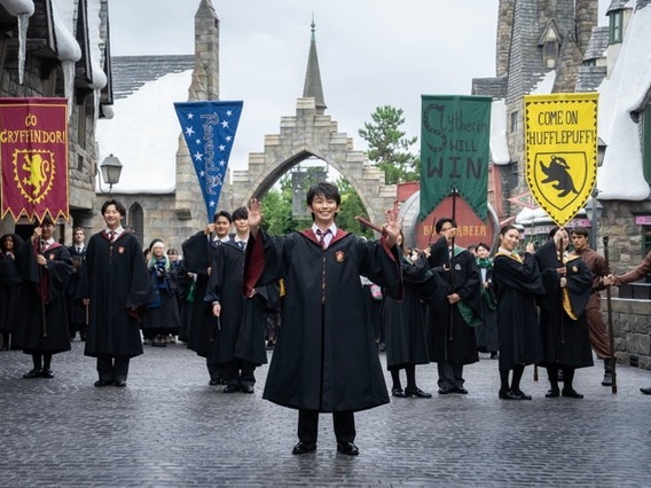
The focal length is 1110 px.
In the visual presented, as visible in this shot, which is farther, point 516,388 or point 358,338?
point 516,388

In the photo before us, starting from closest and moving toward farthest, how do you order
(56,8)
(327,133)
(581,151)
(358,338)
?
(358,338) → (581,151) → (56,8) → (327,133)

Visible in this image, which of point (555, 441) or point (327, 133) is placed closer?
point (555, 441)

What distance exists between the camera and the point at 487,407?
34.6 ft

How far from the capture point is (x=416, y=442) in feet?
26.7

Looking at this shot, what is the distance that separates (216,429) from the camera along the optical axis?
866cm

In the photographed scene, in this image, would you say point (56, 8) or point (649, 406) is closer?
point (649, 406)

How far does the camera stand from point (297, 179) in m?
68.1

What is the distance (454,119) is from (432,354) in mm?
4127

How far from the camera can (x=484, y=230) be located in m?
25.4

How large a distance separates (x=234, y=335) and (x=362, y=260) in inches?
166

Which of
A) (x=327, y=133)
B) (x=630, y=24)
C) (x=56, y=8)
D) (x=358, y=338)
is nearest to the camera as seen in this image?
(x=358, y=338)

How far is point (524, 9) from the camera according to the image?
5454 centimetres

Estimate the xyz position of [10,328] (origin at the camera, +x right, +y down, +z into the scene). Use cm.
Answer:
(-418, 112, 1469)

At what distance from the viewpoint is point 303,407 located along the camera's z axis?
7.44 m

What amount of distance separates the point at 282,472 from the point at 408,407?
150 inches

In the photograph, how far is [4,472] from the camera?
671cm

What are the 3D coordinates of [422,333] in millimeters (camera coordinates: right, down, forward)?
(1020, 948, 11710)

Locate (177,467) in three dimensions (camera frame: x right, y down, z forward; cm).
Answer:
(-92, 139, 690)

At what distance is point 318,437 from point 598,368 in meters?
8.64

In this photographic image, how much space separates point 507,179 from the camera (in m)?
49.1

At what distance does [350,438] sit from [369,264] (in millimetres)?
1216

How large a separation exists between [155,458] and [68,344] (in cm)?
574
